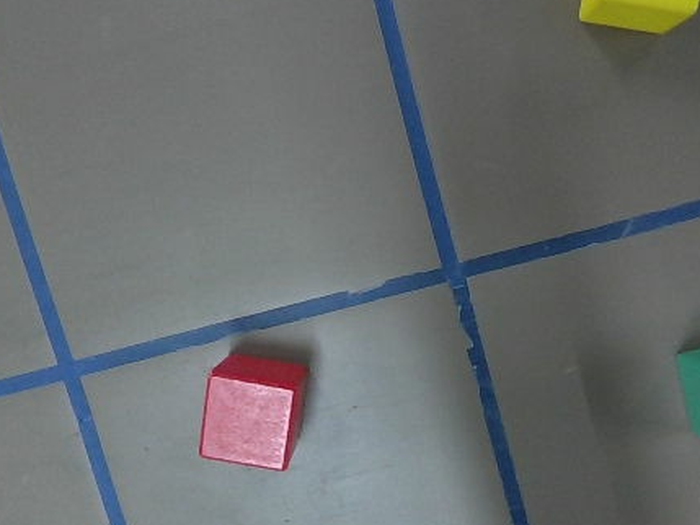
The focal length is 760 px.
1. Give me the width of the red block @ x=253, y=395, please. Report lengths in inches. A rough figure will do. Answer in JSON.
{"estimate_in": 2}
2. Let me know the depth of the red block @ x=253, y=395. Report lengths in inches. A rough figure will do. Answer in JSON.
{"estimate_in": 16}
